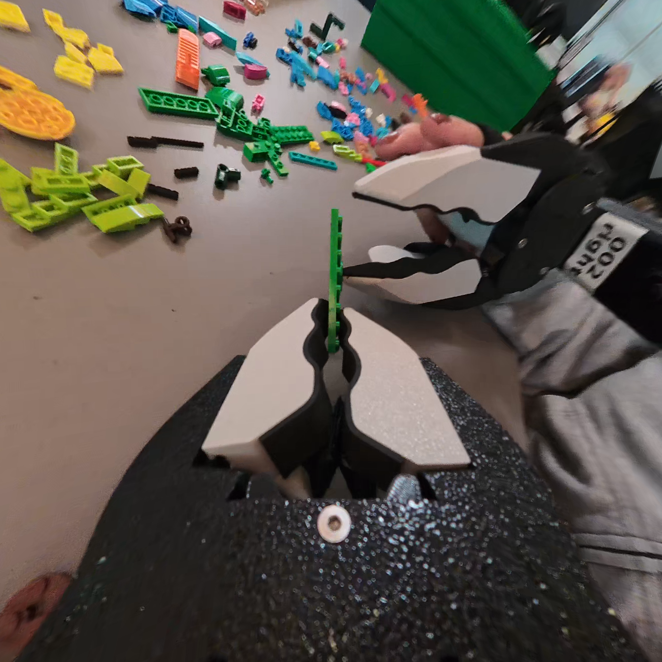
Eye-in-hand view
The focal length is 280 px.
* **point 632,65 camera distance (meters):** 4.23
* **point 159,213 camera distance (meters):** 0.15
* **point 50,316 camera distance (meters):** 0.12
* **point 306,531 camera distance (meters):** 0.05
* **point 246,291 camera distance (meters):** 0.17
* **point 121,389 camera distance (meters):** 0.12
